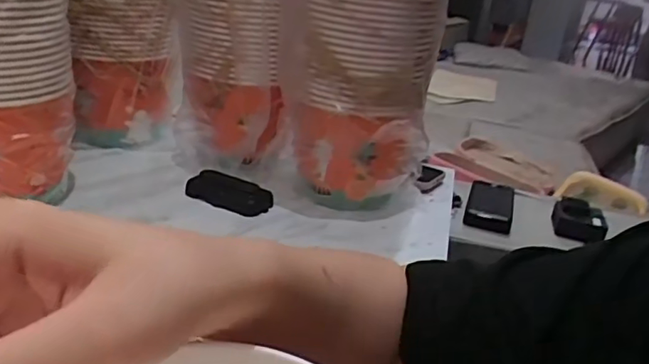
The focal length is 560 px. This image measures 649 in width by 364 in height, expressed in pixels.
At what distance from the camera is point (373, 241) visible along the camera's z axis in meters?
0.644

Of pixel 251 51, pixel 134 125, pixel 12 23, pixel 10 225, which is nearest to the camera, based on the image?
pixel 10 225

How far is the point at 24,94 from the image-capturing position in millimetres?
552

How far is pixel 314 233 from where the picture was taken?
25.18 inches

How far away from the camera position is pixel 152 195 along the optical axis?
0.691 m

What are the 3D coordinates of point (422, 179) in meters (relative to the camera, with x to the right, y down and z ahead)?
(0.135, -0.003, 0.773)

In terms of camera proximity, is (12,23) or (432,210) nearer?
(12,23)

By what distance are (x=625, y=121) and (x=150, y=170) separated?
8.089 ft

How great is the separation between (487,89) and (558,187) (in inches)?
41.42

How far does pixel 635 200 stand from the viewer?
1.224 metres

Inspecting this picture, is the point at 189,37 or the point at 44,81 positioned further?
the point at 189,37

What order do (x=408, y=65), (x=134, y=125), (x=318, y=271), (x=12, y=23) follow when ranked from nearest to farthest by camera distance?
(x=318, y=271), (x=12, y=23), (x=408, y=65), (x=134, y=125)

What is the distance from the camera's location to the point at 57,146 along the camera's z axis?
1.983ft

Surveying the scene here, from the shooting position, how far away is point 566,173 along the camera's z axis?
4.712ft

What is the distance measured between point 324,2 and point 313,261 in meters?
0.372

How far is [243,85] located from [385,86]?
0.188 m

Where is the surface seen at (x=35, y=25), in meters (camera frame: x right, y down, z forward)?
(-0.279, -0.151, 0.541)

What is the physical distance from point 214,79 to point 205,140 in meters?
0.083

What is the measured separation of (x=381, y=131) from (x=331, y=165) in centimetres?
7.8

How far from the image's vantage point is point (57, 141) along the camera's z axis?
0.605 metres

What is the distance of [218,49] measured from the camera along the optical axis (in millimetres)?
693

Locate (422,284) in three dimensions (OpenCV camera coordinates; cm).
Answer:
(7.2, 7.5, 41.0)

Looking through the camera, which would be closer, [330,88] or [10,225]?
[10,225]
